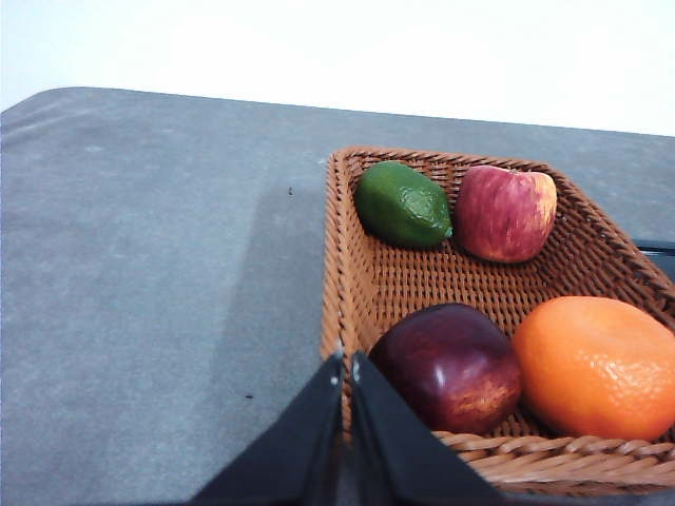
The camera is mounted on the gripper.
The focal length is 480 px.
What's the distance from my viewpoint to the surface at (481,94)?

27.4 inches

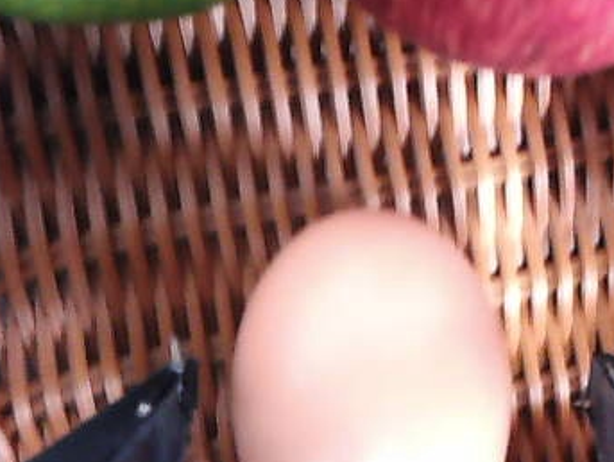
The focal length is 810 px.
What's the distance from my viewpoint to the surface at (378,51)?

5.6 inches

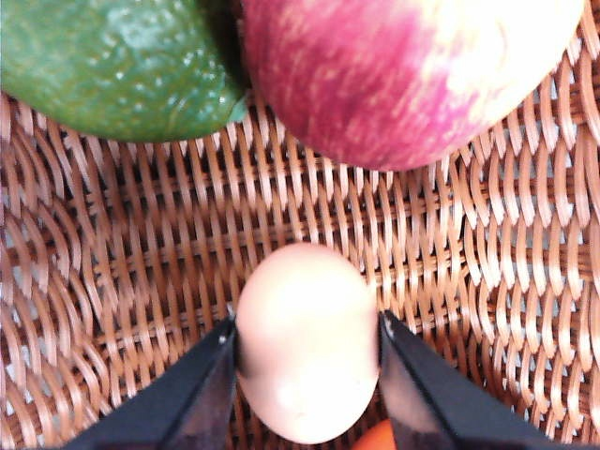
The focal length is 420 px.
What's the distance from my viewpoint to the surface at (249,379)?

4.4 inches

